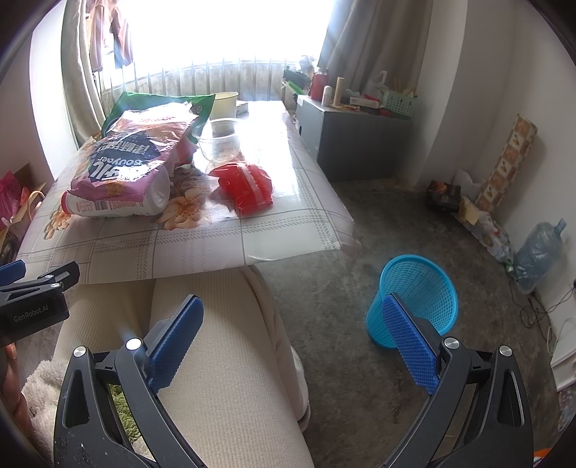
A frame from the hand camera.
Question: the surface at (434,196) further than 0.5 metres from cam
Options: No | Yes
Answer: Yes

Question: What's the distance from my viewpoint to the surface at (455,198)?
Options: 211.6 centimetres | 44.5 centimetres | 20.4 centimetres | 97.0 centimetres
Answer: 97.0 centimetres

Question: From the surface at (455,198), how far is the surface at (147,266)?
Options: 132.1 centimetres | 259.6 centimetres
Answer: 132.1 centimetres

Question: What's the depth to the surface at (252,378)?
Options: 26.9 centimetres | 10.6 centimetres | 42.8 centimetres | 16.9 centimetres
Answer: 16.9 centimetres

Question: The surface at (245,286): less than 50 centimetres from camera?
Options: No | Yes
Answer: Yes

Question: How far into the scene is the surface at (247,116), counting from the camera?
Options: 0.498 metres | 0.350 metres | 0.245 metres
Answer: 0.498 metres

